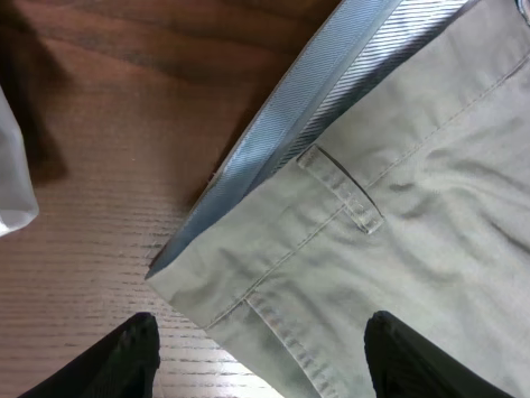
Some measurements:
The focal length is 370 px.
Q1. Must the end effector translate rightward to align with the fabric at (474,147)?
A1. Yes

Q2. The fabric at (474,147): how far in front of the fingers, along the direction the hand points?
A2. Around 98 millimeters to go.

